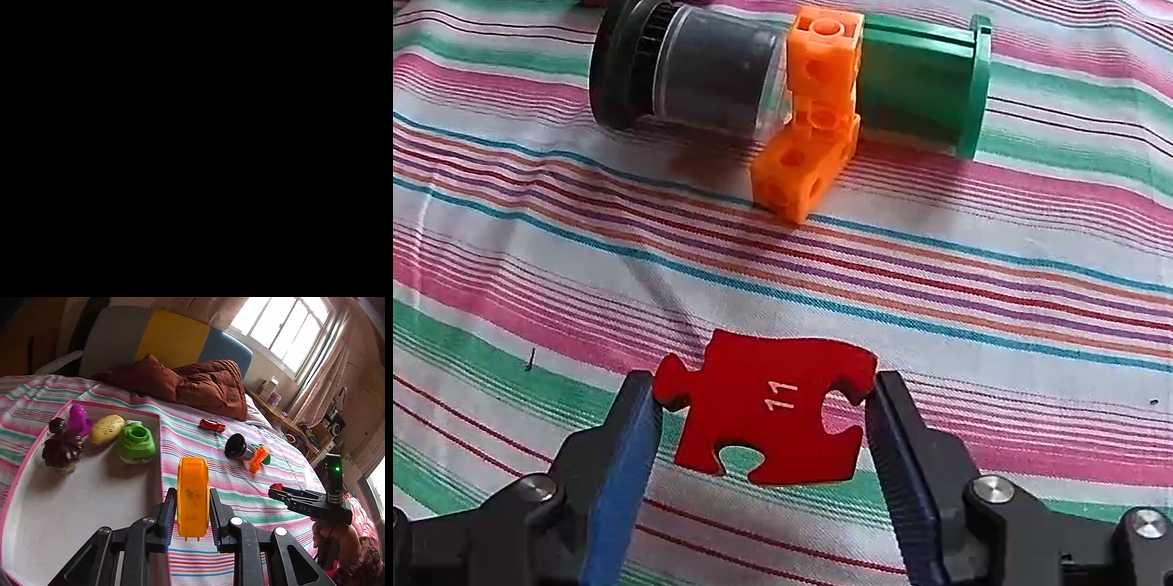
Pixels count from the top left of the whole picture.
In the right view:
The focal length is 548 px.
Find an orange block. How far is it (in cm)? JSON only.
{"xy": [815, 113], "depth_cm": 16.5}
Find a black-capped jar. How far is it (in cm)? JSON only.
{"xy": [686, 68], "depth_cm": 16.7}
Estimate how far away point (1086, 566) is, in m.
0.06
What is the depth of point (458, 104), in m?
0.22
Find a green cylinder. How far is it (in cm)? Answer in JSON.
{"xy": [922, 82], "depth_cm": 18.4}
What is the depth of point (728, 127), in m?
0.17
